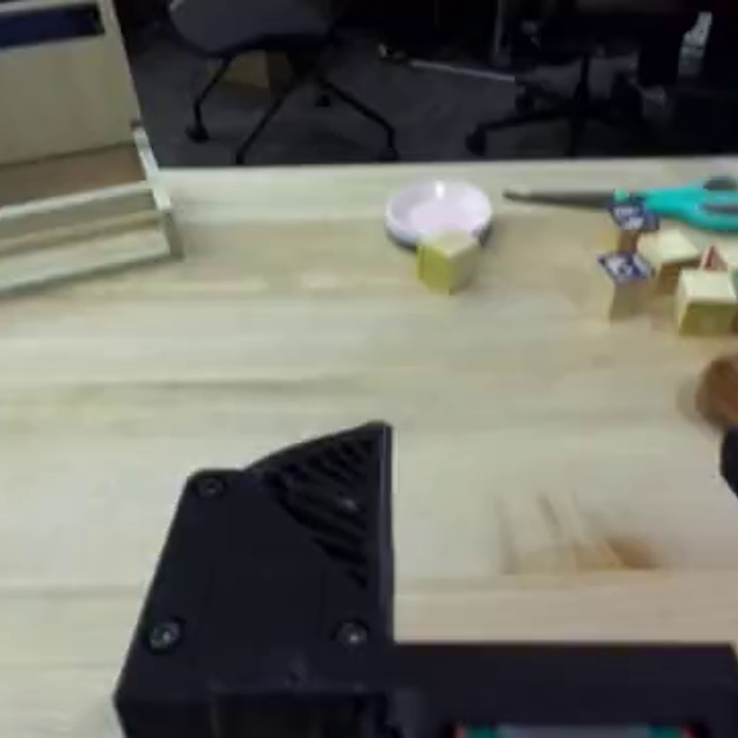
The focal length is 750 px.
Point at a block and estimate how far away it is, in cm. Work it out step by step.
Position in the image: (708, 290)
Opposite edges: (706, 271), (706, 335)
Size in the image = 335 − 271 = 64 px
True size ≈ 4.0 cm
Depth = focal length × true size / size in the image = 750 × 4.0 / 64 = 46.9 cm
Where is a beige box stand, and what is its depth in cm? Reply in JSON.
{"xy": [5, 140], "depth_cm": 55.9}
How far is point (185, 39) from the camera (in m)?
2.40
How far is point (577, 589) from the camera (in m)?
0.34
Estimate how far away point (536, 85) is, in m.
3.04
